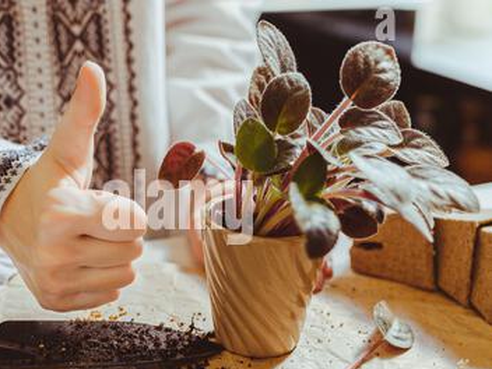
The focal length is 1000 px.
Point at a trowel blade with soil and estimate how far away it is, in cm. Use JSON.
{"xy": [92, 347], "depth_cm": 58.1}
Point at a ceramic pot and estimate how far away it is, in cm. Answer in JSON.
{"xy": [257, 291], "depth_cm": 56.4}
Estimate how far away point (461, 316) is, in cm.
63.6
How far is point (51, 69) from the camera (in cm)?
77.9
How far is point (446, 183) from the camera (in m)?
0.51
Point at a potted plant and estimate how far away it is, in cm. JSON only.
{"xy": [308, 186], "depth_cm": 50.5}
